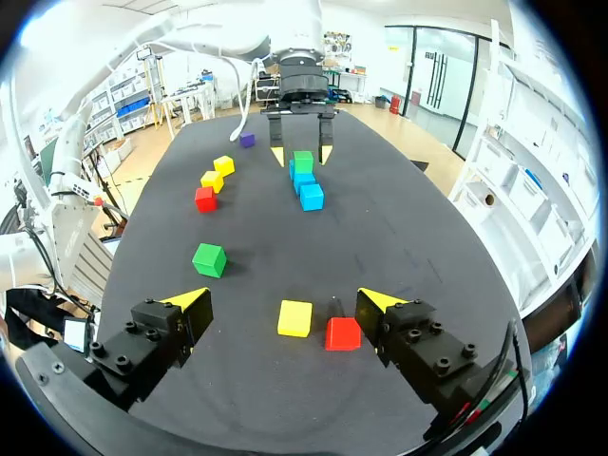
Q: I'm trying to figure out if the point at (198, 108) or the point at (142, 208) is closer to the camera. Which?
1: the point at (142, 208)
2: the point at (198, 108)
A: 1
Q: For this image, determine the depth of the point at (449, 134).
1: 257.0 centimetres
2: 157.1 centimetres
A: 1
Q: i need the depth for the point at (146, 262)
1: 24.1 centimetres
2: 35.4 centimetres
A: 1
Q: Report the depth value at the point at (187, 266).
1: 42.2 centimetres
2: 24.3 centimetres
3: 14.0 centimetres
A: 2
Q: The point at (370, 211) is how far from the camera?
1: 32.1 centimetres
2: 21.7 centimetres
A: 1
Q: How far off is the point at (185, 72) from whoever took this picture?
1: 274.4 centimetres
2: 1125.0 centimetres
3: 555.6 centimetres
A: 1
